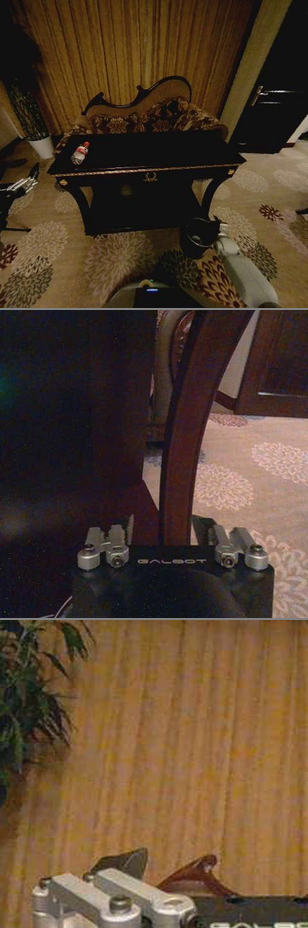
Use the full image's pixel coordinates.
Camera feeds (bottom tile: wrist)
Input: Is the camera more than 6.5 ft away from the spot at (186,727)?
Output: Yes.
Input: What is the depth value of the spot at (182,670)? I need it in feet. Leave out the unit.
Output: 8.8
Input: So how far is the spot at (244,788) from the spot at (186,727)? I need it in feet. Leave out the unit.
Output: 1.6
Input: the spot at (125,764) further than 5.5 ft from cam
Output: Yes.
